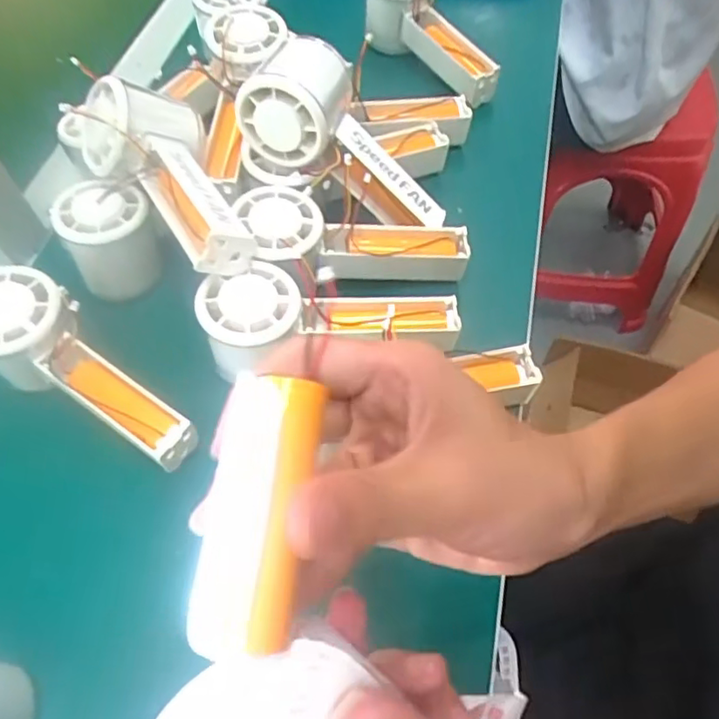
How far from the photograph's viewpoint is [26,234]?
422mm

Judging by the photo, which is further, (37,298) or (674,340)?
(674,340)

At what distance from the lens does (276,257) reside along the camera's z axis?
35.6cm

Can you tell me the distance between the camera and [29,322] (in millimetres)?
334

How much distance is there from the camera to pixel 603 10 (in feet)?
2.497

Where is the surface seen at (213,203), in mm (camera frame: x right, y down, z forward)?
(-82, -88, 339)

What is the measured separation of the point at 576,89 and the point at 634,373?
455 millimetres

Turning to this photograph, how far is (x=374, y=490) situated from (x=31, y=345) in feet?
0.826

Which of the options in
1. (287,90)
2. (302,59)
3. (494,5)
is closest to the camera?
(287,90)

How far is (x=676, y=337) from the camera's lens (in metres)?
0.985

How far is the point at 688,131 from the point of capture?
0.906 metres

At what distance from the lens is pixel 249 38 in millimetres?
425

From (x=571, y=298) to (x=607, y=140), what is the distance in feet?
1.291

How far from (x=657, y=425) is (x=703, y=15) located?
0.681 m

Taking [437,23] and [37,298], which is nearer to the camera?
[37,298]

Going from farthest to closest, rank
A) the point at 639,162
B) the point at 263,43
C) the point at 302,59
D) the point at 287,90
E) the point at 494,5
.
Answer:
the point at 639,162 > the point at 494,5 > the point at 263,43 > the point at 302,59 > the point at 287,90

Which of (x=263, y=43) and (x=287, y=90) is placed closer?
(x=287, y=90)

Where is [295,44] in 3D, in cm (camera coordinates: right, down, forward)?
(-3.9, -18.9, 36.3)

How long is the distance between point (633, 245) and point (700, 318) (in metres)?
0.419

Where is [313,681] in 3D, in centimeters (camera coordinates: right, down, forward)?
(-1.2, 8.6, 16.1)

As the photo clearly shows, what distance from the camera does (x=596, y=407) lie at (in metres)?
1.045

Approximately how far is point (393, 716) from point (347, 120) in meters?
0.330

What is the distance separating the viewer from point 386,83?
1.922ft
